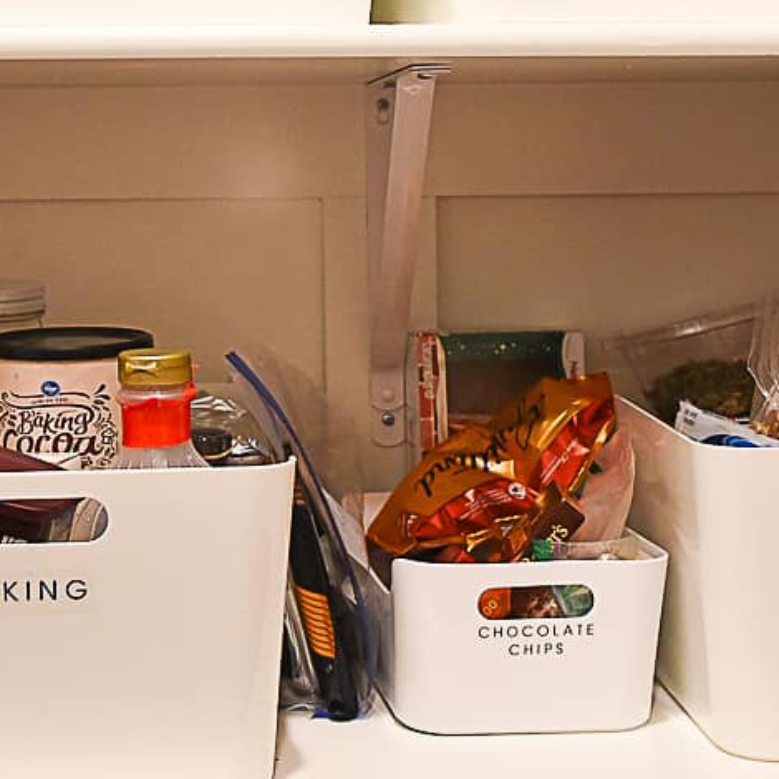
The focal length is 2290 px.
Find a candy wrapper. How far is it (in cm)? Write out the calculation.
Pixel: (503, 478)
Opposite edges: (378, 562), (614, 405)
Apparent size = sqrt((614 - 378)^2 + (562 - 405)^2) = 283 px
True size ≈ 14.4 cm
Depth = focal length * true size / apparent size = 2290 * 14.4 / 283 = 116.5 cm
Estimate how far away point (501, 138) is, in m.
1.373
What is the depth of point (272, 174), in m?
1.369
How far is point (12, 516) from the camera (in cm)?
108.3
